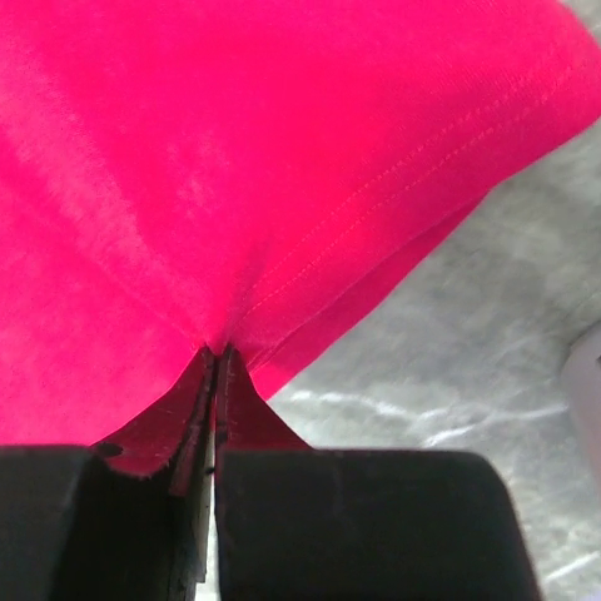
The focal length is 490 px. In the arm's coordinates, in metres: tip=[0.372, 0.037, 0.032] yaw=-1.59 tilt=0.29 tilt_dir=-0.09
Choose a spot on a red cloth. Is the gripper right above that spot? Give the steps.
Red cloth: pixel (83, 190)
Spot straight below the gripper: (219, 337)
Offset right in the picture ~ -0.037 m
Offset up in the picture ~ 0.047 m
Picture right, in the arm's axes = (cos(yaw), sin(yaw)) = (cos(-1.59), sin(-1.59)) = (-0.019, -1.000)
Picture up, in the arm's axes = (-sin(yaw), cos(yaw)) = (1.000, -0.019)
Move = offset right * picture right + offset up * picture up = -0.037 * (-0.019, -1.000) + 0.047 * (1.000, -0.019) = (0.048, 0.036) m
Target = tip + move = (0.372, 0.037) + (0.048, 0.036) = (0.420, 0.073) m
Distance to move = sqrt(0.048**2 + 0.036**2) = 0.060 m
Lined up (within 0.02 m)? 0.060 >= 0.02, so no
